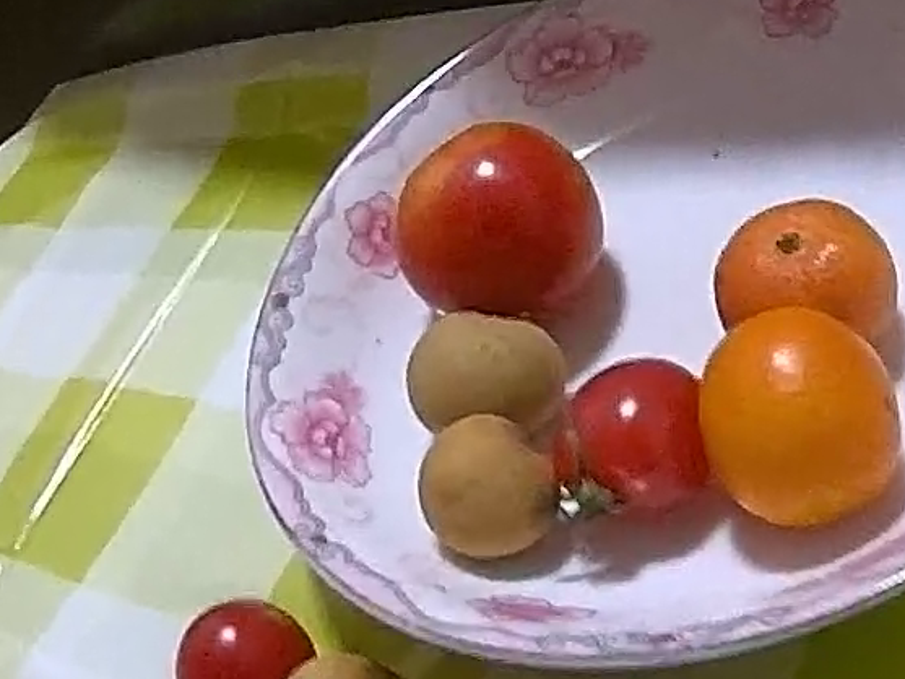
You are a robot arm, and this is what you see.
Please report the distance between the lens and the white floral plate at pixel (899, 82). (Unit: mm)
around 246 mm

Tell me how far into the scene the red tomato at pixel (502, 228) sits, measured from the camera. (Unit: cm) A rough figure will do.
around 24 cm

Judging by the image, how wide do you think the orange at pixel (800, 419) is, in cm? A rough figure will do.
around 3 cm

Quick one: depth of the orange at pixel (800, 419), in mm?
around 185 mm

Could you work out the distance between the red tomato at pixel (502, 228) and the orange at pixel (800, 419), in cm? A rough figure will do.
around 8 cm

